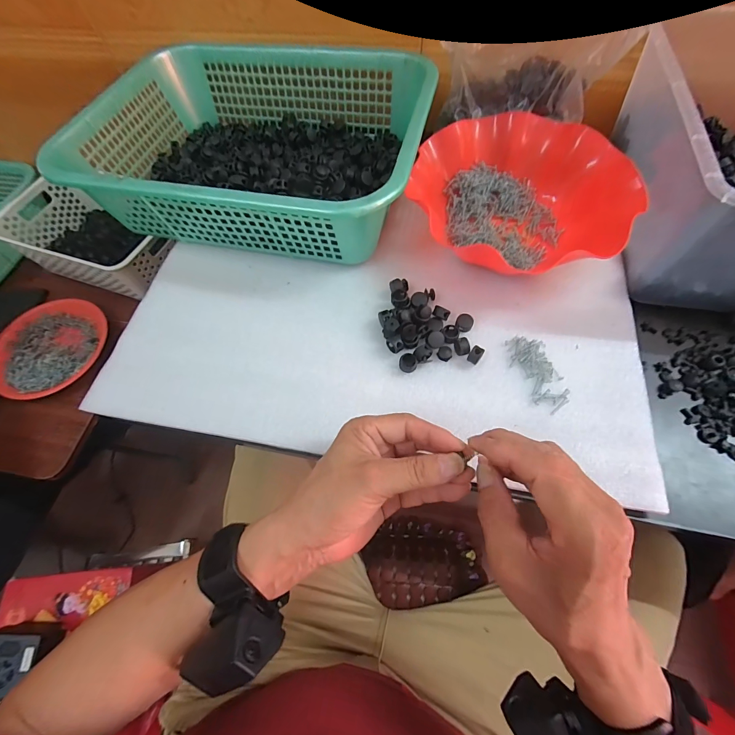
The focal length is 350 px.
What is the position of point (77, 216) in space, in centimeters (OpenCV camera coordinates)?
(-61.8, -32.3, 74.2)

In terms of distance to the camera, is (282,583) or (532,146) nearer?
(282,583)

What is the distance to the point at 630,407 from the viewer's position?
0.309m

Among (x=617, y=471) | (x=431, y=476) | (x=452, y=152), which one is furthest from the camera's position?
(x=452, y=152)

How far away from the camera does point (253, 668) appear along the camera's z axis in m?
0.189

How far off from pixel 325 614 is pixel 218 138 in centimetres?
64.4

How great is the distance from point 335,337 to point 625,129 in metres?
0.420

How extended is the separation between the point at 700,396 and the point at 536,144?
0.323m

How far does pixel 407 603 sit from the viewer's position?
46.9cm

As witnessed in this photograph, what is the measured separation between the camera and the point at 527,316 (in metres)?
0.361

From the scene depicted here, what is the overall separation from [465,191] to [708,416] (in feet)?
1.098

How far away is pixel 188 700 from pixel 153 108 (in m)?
0.706

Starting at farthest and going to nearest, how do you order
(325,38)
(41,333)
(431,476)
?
(41,333)
(325,38)
(431,476)

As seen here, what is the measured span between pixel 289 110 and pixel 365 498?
556 millimetres

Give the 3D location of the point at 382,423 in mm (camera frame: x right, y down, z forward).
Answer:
(11, 42, 260)

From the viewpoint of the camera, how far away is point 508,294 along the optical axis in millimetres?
373

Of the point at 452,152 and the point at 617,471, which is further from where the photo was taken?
the point at 452,152

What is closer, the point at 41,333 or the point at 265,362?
the point at 265,362

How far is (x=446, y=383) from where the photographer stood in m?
0.331

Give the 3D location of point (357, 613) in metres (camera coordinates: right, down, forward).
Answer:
(-0.011, 0.280, 0.395)

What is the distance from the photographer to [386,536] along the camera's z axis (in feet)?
1.686

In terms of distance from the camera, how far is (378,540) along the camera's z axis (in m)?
0.508

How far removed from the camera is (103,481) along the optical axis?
3.110ft
